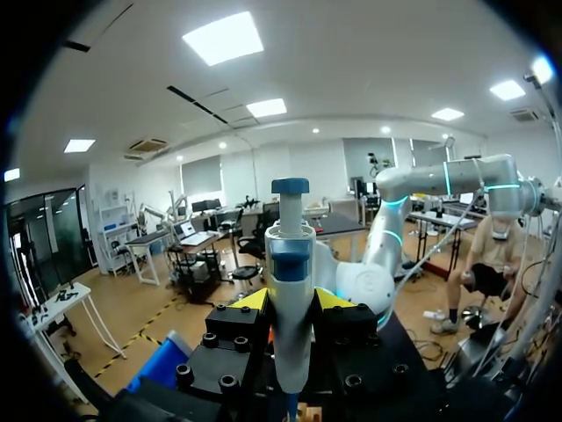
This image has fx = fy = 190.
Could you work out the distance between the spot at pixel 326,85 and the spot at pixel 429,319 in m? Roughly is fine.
3.0 m.
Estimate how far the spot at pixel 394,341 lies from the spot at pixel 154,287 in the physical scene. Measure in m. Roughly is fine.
3.2 m.
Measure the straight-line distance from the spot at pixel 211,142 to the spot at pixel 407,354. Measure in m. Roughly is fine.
4.7 m.
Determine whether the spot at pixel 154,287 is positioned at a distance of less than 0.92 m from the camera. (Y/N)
N.
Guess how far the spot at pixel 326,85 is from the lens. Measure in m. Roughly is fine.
2.1 m.
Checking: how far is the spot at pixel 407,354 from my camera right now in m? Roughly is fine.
0.4 m.
